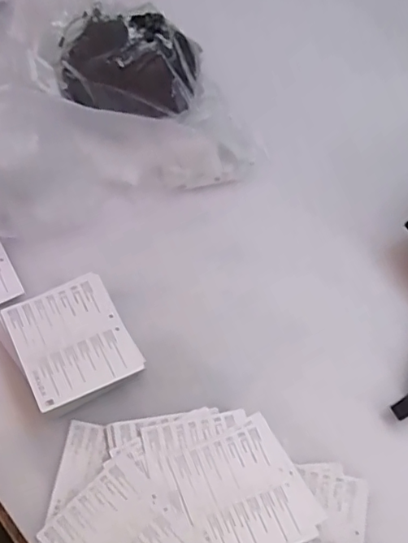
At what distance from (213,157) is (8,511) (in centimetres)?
38.5

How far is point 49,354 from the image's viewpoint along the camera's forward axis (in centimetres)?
43.3

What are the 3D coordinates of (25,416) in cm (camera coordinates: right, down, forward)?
(-14.9, 12.1, 43.2)

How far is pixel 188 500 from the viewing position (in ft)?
1.330

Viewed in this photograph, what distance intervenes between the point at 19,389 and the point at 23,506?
9.6cm

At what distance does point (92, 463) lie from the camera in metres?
0.415

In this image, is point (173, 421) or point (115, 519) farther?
point (173, 421)

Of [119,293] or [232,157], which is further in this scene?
[232,157]

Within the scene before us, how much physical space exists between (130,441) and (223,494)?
0.283 ft

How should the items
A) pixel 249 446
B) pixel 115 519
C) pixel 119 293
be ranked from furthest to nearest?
1. pixel 119 293
2. pixel 249 446
3. pixel 115 519

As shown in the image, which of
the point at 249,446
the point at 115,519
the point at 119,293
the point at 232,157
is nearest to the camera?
the point at 115,519

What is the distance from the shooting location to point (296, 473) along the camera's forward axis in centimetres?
43.2

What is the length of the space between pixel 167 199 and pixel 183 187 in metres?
0.021

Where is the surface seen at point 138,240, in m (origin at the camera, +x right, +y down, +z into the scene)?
(-0.065, -0.029, 0.533)

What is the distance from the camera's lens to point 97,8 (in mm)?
599

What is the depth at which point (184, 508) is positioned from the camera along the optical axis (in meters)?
0.402

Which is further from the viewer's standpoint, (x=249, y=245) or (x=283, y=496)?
(x=249, y=245)

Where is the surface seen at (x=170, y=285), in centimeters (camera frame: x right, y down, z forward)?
(-3.4, 1.5, 53.1)

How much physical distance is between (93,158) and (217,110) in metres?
0.159

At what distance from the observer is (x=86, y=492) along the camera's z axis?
0.401 metres

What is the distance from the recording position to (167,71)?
0.549 meters

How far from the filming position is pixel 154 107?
1.841 ft

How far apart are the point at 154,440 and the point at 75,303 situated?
13.7 cm
